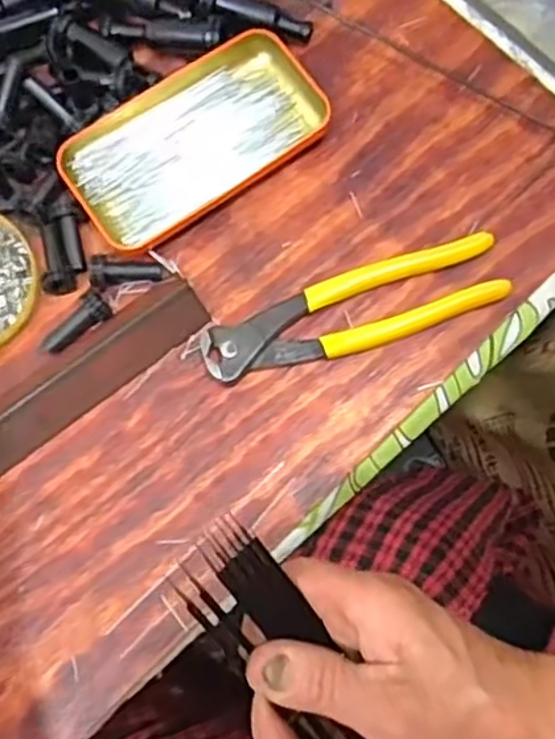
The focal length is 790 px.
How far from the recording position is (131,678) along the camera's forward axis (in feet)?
1.294

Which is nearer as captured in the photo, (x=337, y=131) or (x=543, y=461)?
(x=337, y=131)

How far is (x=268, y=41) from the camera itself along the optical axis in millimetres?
448

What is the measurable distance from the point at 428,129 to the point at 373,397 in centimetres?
16.3

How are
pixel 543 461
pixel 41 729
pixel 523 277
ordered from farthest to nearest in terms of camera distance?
pixel 543 461
pixel 523 277
pixel 41 729

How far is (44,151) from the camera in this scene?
0.447 meters

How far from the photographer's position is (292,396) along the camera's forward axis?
42.0 cm

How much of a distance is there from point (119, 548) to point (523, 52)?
377 millimetres

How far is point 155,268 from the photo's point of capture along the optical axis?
434 millimetres

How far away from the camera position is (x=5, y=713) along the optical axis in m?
0.390

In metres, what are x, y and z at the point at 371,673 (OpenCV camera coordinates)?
(0.037, 0.118, 0.309)

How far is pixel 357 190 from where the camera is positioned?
17.53 inches

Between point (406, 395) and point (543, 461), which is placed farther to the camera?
point (543, 461)

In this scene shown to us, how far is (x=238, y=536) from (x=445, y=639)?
91 millimetres

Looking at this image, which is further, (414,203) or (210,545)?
(414,203)

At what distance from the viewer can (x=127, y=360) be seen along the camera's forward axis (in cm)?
42.5

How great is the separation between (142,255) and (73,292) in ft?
0.137

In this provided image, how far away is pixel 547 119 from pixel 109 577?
1.153 feet

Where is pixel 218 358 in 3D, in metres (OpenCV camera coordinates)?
(-0.030, -0.006, 0.414)

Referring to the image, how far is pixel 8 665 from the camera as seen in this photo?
0.394 meters

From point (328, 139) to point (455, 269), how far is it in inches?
4.20

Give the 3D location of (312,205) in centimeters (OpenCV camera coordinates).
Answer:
(2.0, -9.3, 44.4)

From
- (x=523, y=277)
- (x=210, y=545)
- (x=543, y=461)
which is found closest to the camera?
(x=210, y=545)
